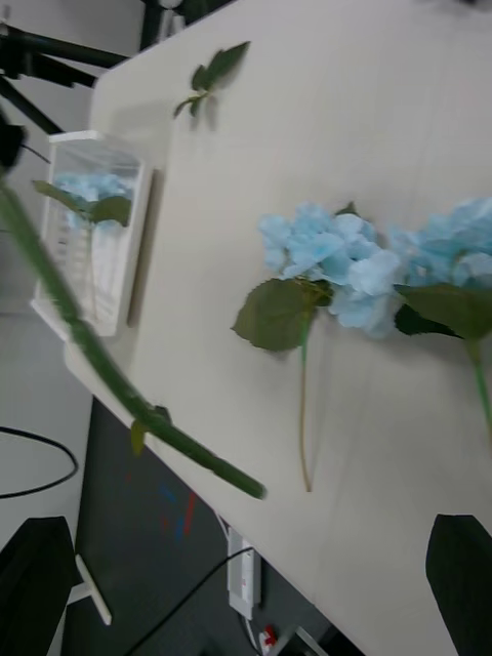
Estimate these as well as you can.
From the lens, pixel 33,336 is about 2.353 m away.
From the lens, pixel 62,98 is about 2.141 m away.
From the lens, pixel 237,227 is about 0.563 m away.
